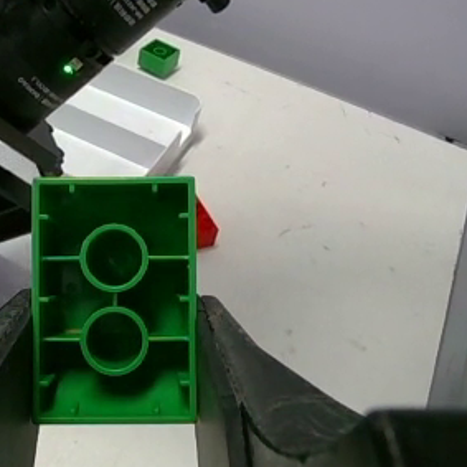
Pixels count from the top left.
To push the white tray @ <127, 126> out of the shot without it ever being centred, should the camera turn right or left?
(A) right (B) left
A

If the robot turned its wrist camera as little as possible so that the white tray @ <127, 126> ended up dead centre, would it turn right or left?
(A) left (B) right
A

